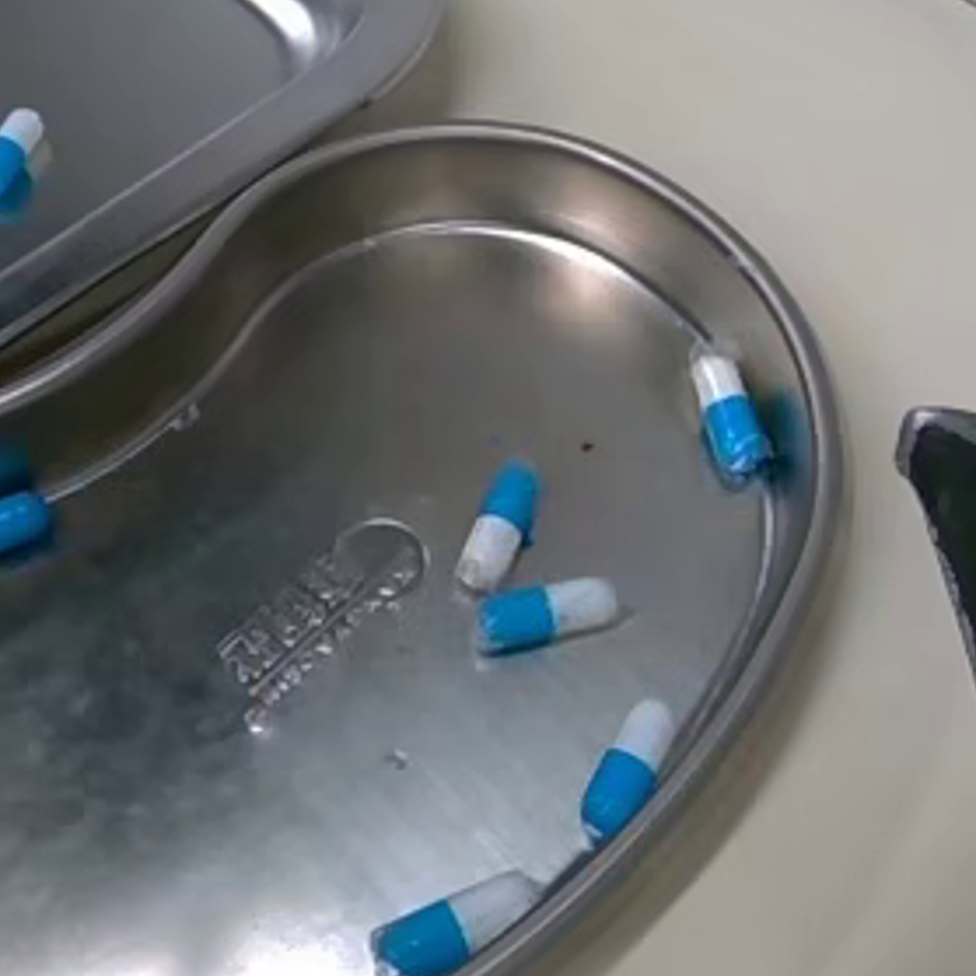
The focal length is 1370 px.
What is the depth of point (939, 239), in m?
0.233
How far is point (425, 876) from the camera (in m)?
0.180
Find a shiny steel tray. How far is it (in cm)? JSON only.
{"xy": [218, 771], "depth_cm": 19.1}
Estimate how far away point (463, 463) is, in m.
0.216
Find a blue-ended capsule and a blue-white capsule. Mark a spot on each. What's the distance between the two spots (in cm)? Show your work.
Blue-ended capsule: at (739, 446), depth ~ 20.7 cm
Blue-white capsule: at (624, 781), depth ~ 18.1 cm
Gap across the image ~ 4.9 cm
Depth gap = 20.7 - 18.1 = 2.6 cm
Straight-line distance = sqrt(gap across the image**2 + depth gap**2) = sqrt(4.9**2 + 2.6**2) = 5.5 cm
